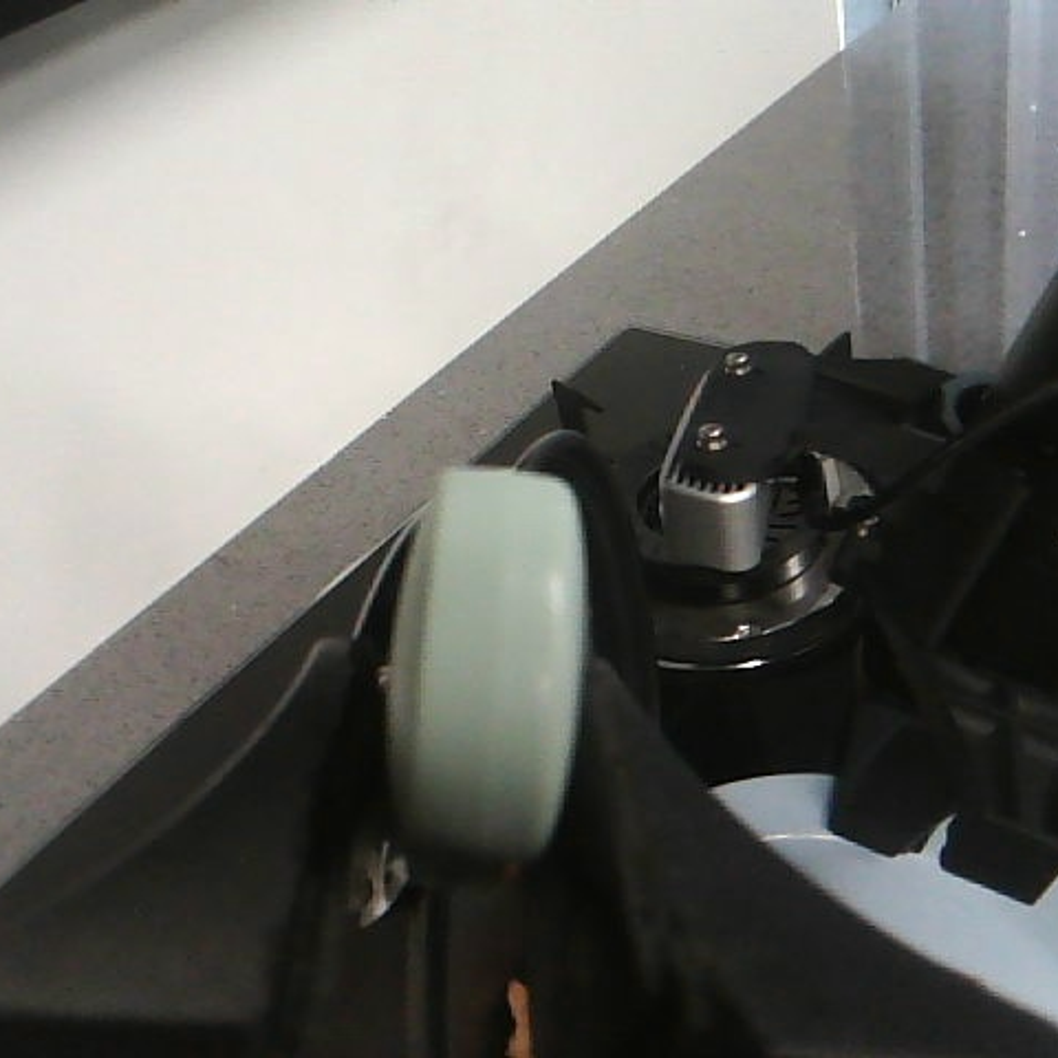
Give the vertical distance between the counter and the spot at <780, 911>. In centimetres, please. 30.9
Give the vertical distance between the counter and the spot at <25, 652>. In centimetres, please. 2.8
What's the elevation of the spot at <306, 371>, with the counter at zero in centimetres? 6.5
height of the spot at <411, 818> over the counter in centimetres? 30.0
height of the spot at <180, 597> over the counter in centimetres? 0.0
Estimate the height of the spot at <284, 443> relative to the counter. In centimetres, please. 3.2
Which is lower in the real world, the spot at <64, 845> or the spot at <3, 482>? spot at <64, 845>
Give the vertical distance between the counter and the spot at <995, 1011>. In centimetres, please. 31.2
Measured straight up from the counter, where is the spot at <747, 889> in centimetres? 30.8
